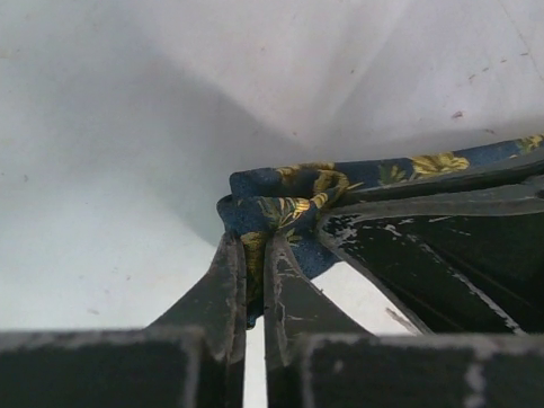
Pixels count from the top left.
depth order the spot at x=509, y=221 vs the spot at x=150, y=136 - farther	spot at x=150, y=136
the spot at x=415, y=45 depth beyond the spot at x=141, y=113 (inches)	2.3
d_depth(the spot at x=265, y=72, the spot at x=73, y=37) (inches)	1.5
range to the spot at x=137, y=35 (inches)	5.9
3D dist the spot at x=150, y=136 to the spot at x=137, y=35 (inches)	1.3
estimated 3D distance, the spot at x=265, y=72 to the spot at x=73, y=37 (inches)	2.7
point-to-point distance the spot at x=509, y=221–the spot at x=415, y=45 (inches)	4.4
